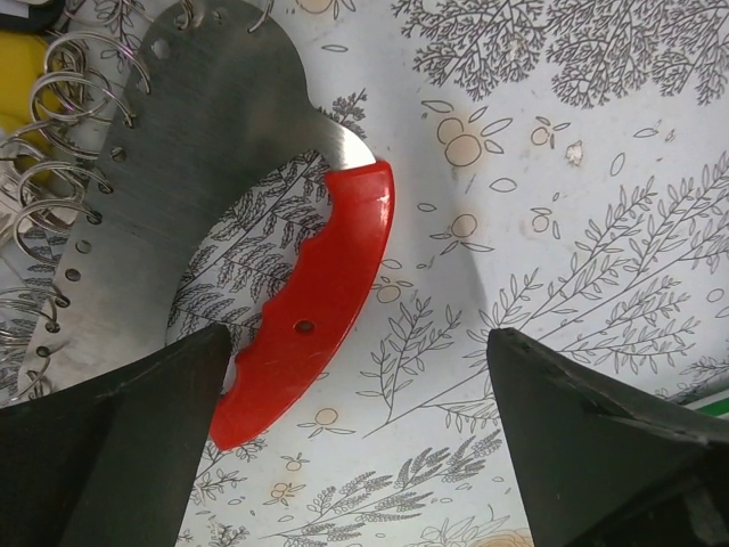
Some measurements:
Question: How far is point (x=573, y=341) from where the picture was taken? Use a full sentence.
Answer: Point (x=573, y=341) is at a depth of 16.9cm.

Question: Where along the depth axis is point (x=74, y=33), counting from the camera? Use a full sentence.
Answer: Point (x=74, y=33) has a depth from the camera of 11.2cm.

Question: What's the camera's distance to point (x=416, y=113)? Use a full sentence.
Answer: In this image, the depth of point (x=416, y=113) is roughly 13.0cm.

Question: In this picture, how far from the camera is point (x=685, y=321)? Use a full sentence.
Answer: The depth of point (x=685, y=321) is 17.2cm.

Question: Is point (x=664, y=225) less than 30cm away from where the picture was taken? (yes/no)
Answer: Yes

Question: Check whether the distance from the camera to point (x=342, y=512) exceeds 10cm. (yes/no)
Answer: Yes

